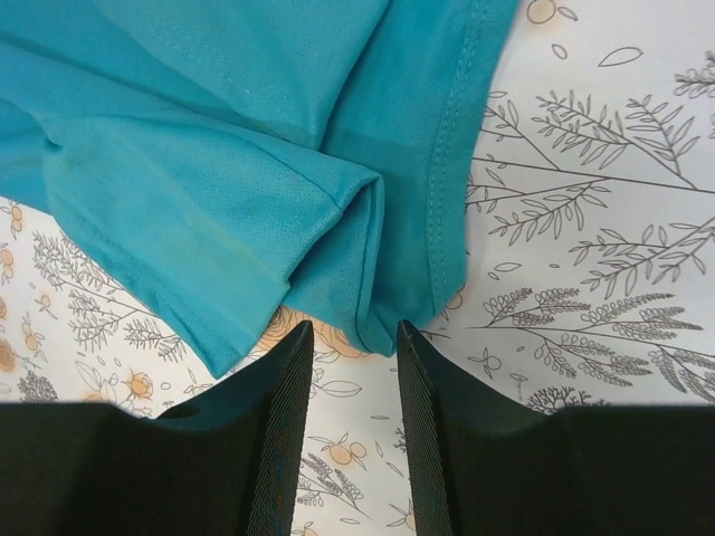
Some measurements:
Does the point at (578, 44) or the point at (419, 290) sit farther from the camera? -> the point at (419, 290)
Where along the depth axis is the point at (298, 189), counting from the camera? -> 150 millimeters
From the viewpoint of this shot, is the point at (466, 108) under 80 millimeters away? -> no
